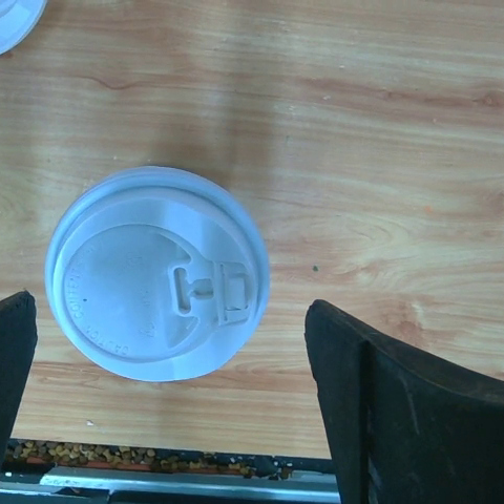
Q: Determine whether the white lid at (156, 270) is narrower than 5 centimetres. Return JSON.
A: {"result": false}
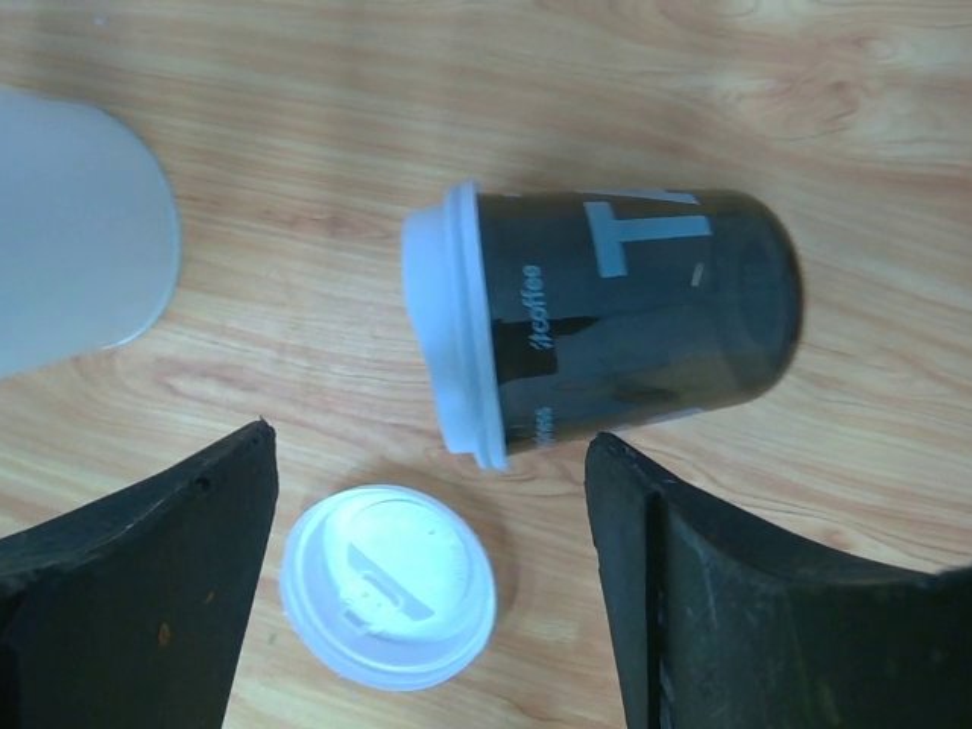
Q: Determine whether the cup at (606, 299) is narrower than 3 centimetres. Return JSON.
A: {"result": false}
